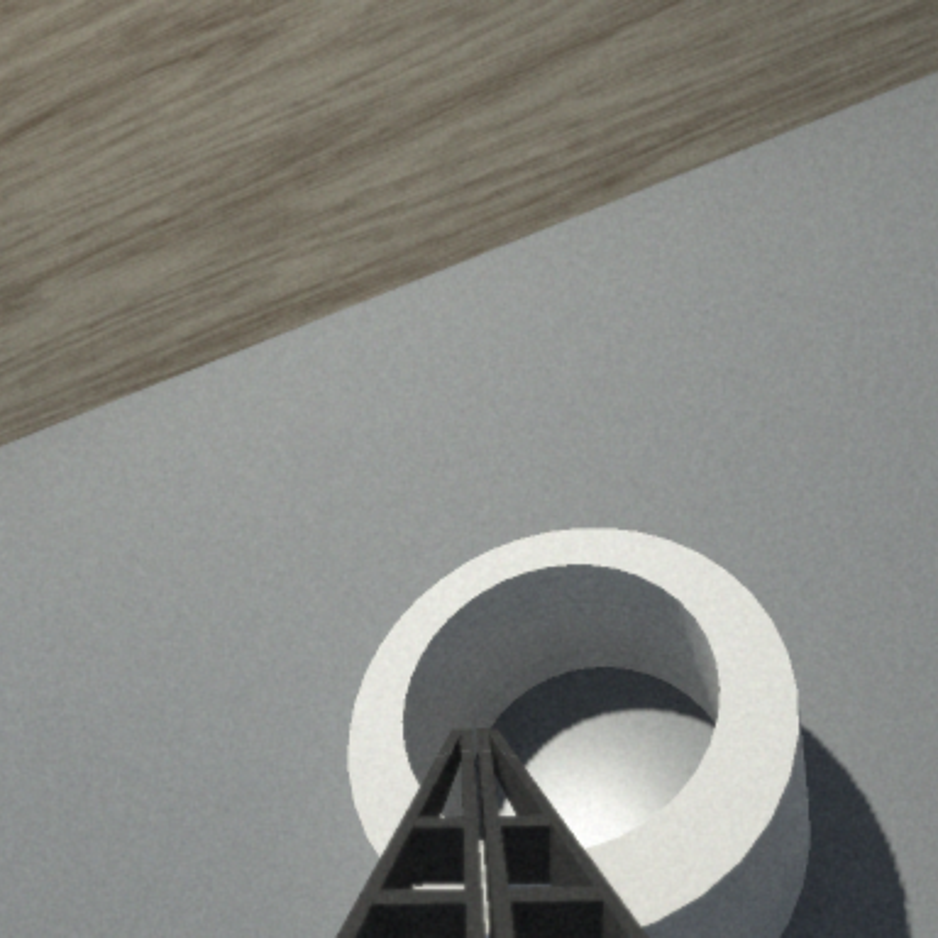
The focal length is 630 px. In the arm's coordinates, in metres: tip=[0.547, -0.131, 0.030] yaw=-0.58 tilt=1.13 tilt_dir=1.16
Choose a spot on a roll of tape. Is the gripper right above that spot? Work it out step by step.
Roll of tape: pixel (621, 621)
Spot straight below the gripper: (563, 888)
Error right in the image ~ 0.033 m
Error up in the image ~ 0.057 m
Image right, in the arm's axes = (cos(yaw), sin(yaw)) = (cos(-0.58), sin(-0.58)) = (0.836, -0.548)
Image up, in the arm's axes = (-sin(yaw), cos(yaw)) = (0.548, 0.836)
Move = error right * image right + error up * image up = 0.033 * (0.836, -0.548) + 0.057 * (0.548, 0.836) = (0.059, 0.030) m
Goal = tip + move = (0.547, -0.131) + (0.059, 0.030) = (0.606, -0.101) m
Distance to move = sqrt(0.059**2 + 0.030**2) = 0.066 m
Lined up (within 0.02 m)? 0.066 >= 0.02, so no
